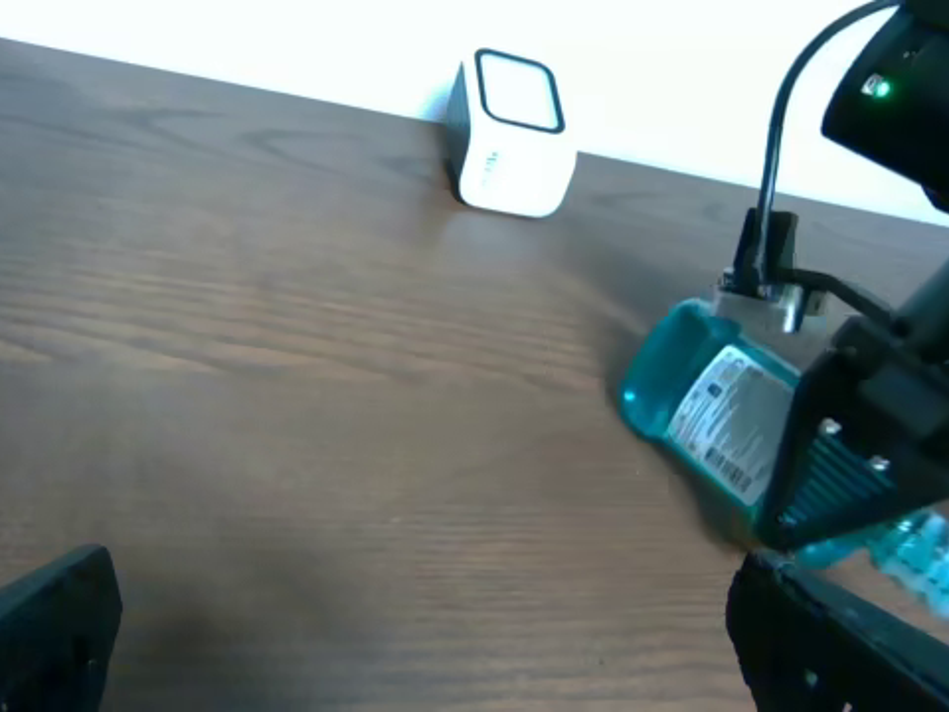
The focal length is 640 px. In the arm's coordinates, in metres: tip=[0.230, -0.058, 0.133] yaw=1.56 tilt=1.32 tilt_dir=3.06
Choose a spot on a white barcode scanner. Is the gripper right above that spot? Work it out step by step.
White barcode scanner: pixel (515, 155)
Going straight down, the gripper lands: below the picture
Gap right in the picture ≈ 0.096 m
Gap up in the picture ≈ 0.406 m
Picture right, in the arm's axes = (cos(yaw), sin(yaw)) = (cos(1.56), sin(1.56)) = (0.011, 1.000)
Picture up, in the arm's axes = (-sin(yaw), cos(yaw)) = (-1.000, 0.011)
Move = gap right * picture right + gap up * picture up = 0.096 * (0.011, 1.000) + 0.406 * (-1.000, 0.011) = (-0.405, 0.100) m
Goal = tip + move = (0.230, -0.058) + (-0.405, 0.100) = (-0.175, 0.042) m
Distance to move = sqrt((-0.405)^2 + 0.100^2) = 0.417 m
Lined up (within 0.02 m)? 0.417 >= 0.02, so no
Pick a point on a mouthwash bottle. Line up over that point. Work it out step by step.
Mouthwash bottle: pixel (706, 386)
Going straight down, the gripper lands: below the picture
Gap right in the picture ≈ 0.172 m
Gap up in the picture ≈ 0.181 m
Picture right, in the arm's axes = (cos(yaw), sin(yaw)) = (cos(1.56), sin(1.56)) = (0.011, 1.000)
Picture up, in the arm's axes = (-sin(yaw), cos(yaw)) = (-1.000, 0.011)
Move = gap right * picture right + gap up * picture up = 0.172 * (0.011, 1.000) + 0.181 * (-1.000, 0.011) = (-0.179, 0.174) m
Goal = tip + move = (0.230, -0.058) + (-0.179, 0.174) = (0.051, 0.116) m
Distance to move = sqrt((-0.179)^2 + 0.174^2) = 0.250 m
Already lined up (within 0.02 m)? 0.250 >= 0.02, so no
